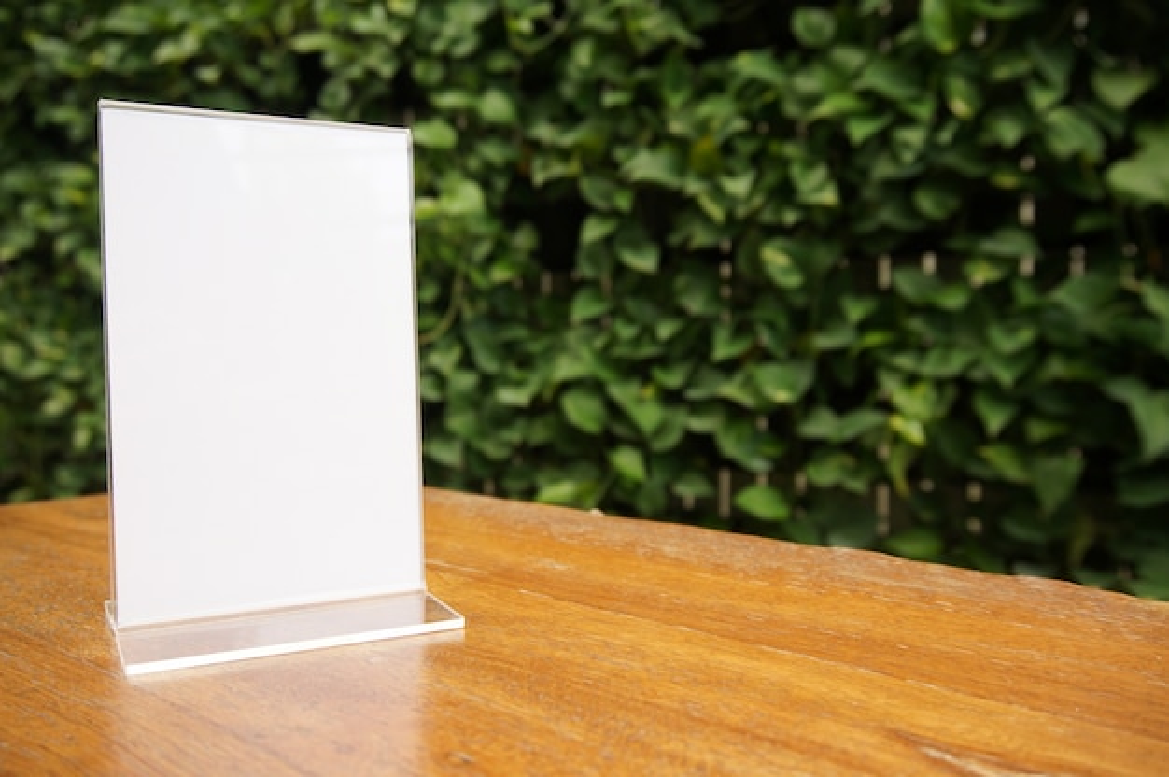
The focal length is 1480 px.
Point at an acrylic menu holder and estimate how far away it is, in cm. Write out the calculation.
Pixel: (262, 387)
Edges: (245, 118), (273, 650)
Size in the image = √((273 - 245)² + (650 - 118)²) = 533 px
Physical size ≈ 15.8 cm
Distance from the camera = focal length × physical size / size in the image = 1480 × 15.8 / 533 = 43.9 cm
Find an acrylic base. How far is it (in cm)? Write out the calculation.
Pixel: (279, 630)
Edges: (118, 649), (454, 611)
Size in the image = √((454 - 118)² + (649 - 611)²) = 338 px
Physical size ≈ 9.8 cm
Distance from the camera = focal length × physical size / size in the image = 1480 × 9.8 / 338 = 42.9 cm
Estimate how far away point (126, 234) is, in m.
0.417
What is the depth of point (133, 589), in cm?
42.9
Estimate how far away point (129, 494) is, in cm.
42.2
